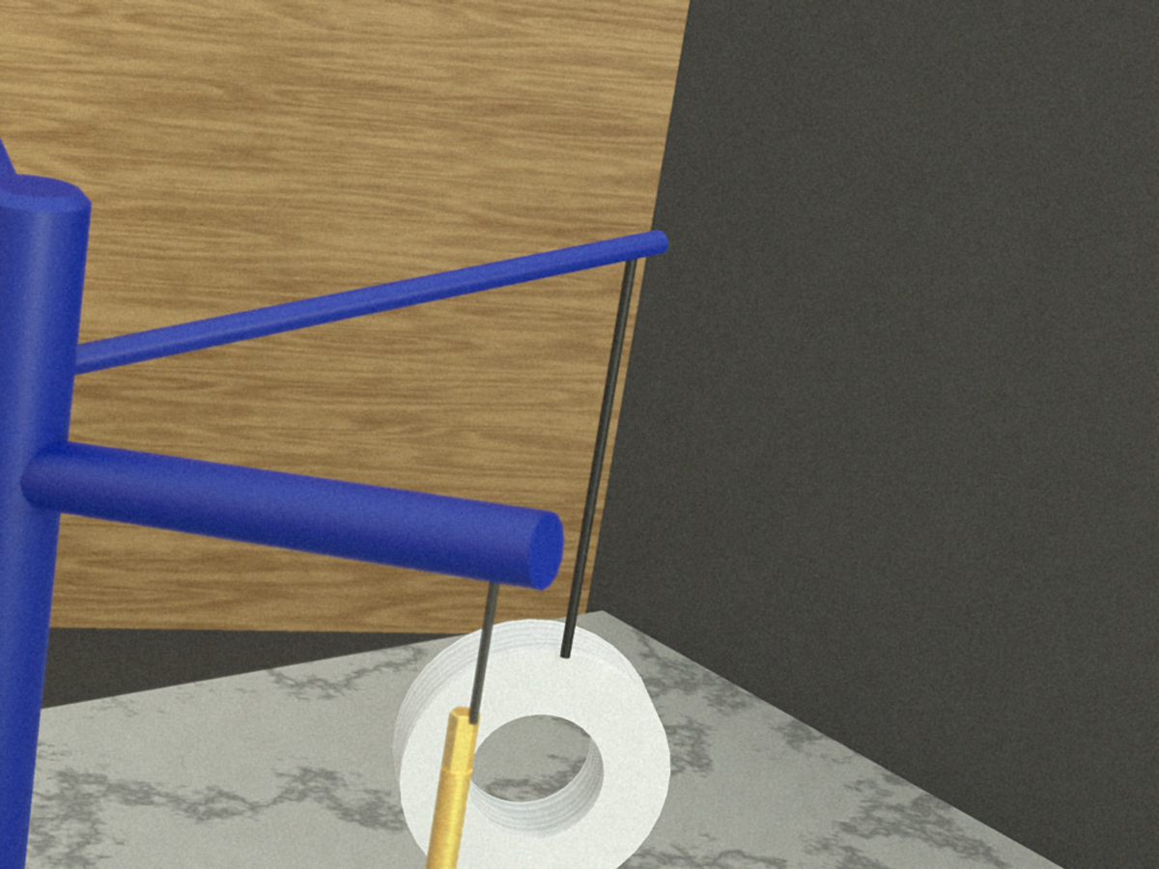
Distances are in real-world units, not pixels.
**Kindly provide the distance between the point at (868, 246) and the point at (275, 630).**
70.8 inches

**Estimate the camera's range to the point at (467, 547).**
14.9 inches

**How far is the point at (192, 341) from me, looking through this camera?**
17.4 inches

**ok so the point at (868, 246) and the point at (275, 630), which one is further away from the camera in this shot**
The point at (275, 630)

